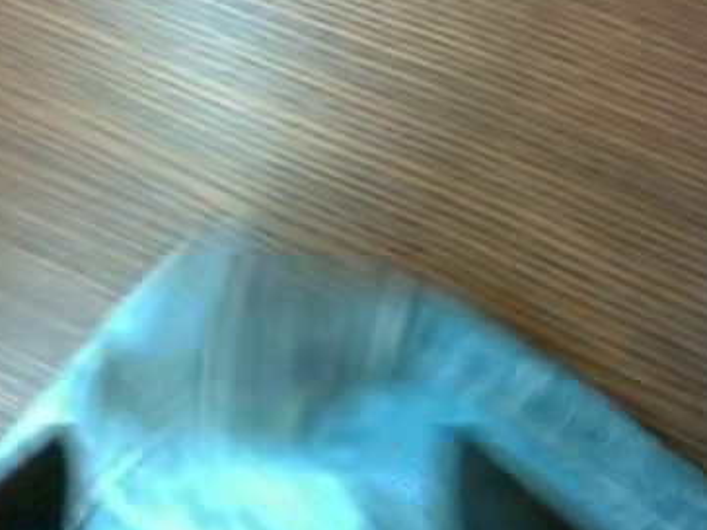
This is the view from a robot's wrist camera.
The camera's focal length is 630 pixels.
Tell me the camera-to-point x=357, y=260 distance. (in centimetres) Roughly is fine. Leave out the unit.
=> 17
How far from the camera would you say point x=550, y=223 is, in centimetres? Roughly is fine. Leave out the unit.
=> 16
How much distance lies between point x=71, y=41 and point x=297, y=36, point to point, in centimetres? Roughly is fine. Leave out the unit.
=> 7
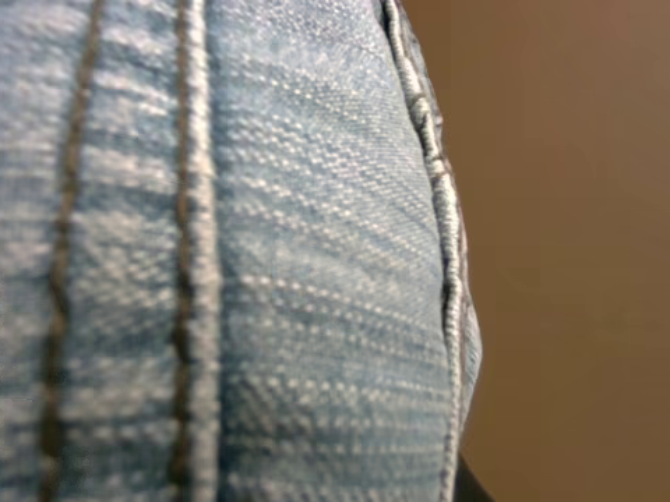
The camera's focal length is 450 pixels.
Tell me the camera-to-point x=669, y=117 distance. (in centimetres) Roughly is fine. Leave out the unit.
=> 25
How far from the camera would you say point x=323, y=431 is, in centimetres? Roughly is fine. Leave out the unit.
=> 6
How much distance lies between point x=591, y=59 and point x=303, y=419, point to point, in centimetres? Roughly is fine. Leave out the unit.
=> 29
